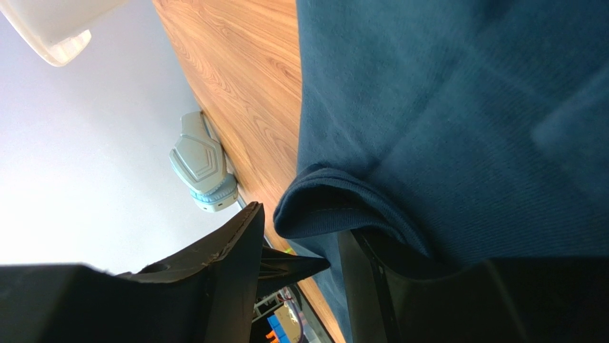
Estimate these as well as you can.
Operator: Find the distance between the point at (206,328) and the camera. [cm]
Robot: 6.6 cm
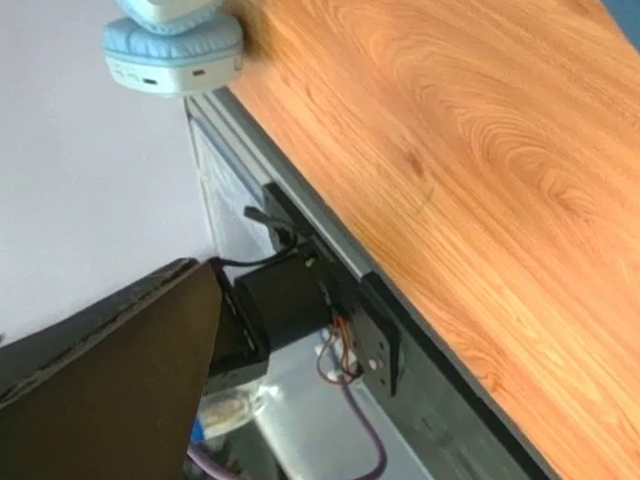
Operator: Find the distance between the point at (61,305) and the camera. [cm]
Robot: 95.3 cm
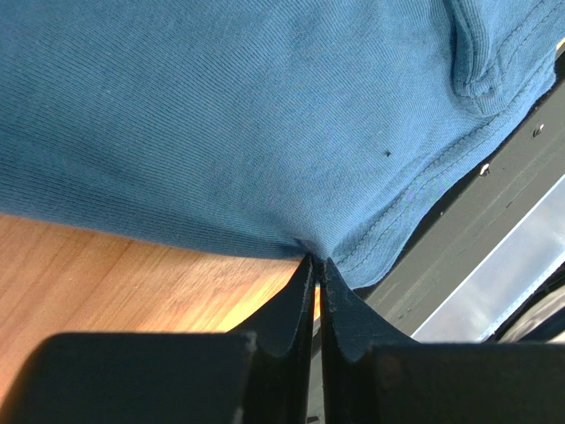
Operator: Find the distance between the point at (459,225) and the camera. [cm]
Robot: 22.0 cm
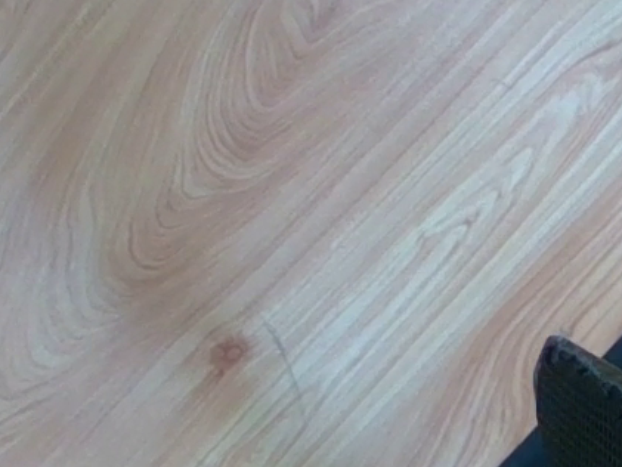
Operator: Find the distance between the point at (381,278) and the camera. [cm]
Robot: 35.9 cm
